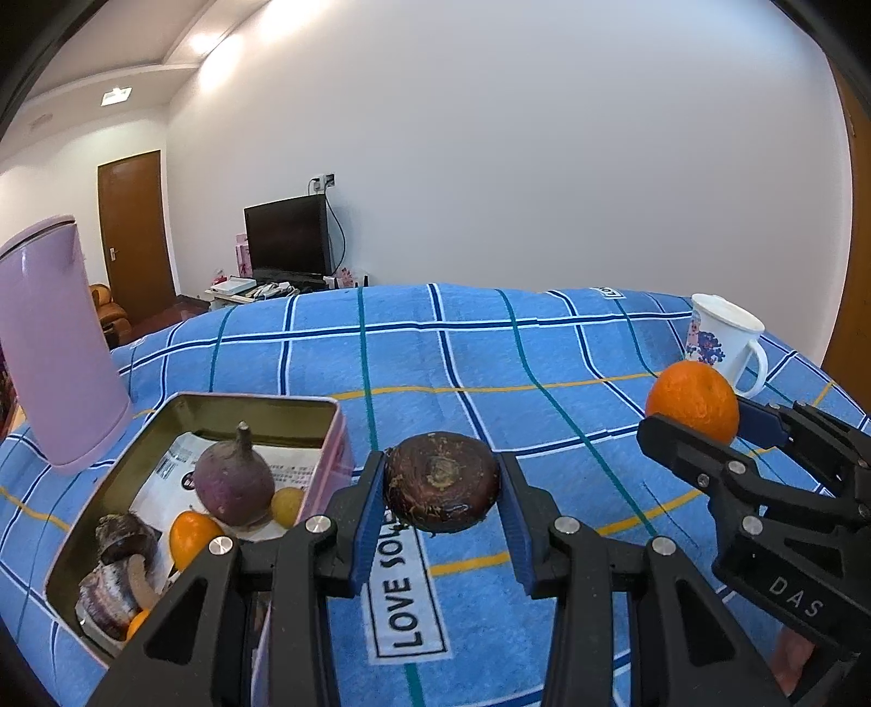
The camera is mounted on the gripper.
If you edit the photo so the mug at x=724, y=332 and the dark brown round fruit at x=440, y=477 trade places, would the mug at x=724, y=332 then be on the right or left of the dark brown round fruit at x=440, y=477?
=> Left.
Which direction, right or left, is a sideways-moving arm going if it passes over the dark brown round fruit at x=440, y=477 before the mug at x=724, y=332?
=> Right.
